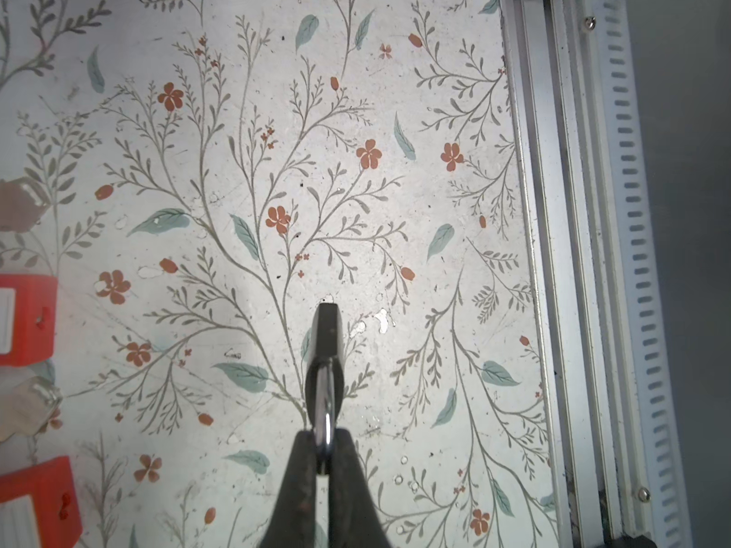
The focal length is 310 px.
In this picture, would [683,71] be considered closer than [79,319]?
No

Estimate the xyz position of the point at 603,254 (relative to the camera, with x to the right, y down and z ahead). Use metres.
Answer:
(0.188, -0.015, 0.278)

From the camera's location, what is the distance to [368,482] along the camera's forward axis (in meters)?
0.197

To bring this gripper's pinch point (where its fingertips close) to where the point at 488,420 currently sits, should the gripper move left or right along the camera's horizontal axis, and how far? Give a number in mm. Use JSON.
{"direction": "right", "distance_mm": 99}

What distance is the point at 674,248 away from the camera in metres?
0.311

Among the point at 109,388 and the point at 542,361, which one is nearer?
the point at 109,388

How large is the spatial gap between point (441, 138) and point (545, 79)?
11.1cm

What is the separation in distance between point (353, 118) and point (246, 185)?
0.274ft

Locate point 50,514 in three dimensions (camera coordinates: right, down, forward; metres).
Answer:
(-0.143, 0.103, 0.120)

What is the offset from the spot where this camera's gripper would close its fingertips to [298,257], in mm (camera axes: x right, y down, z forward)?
(-29, -60, 93)

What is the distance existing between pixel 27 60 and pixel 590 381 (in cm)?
42.1

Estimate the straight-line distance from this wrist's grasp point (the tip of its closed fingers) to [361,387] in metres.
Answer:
0.107

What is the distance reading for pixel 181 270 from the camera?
0.161 m

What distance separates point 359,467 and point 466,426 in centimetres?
17.4

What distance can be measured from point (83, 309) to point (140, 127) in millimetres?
98

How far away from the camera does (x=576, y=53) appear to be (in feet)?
0.911

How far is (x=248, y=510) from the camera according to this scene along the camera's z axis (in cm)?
17.0

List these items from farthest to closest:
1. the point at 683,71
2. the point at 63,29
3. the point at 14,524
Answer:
1. the point at 683,71
2. the point at 63,29
3. the point at 14,524

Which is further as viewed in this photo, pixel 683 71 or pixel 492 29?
pixel 683 71

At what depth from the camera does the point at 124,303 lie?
0.490ft

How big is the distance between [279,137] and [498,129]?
0.166m

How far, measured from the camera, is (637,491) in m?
0.277

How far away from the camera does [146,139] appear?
0.512ft

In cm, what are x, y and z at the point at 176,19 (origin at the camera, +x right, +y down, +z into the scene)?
(-11.1, -14.0, 16.5)

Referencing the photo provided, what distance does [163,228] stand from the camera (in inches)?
6.22

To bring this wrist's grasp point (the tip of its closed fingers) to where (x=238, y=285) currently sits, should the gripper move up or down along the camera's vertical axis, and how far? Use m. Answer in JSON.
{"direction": "up", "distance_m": 0.044}

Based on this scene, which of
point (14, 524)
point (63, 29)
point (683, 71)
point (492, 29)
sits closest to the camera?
point (14, 524)
